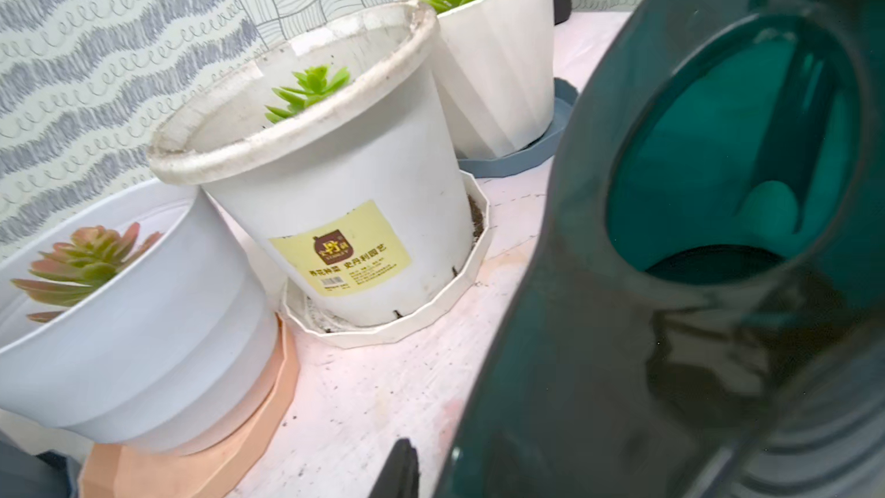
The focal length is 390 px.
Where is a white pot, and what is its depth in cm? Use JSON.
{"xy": [142, 370], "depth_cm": 17.8}
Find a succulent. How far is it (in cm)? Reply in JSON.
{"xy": [80, 264], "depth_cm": 19.3}
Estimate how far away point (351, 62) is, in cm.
28.1
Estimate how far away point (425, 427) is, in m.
0.20
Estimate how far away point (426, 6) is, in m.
0.21
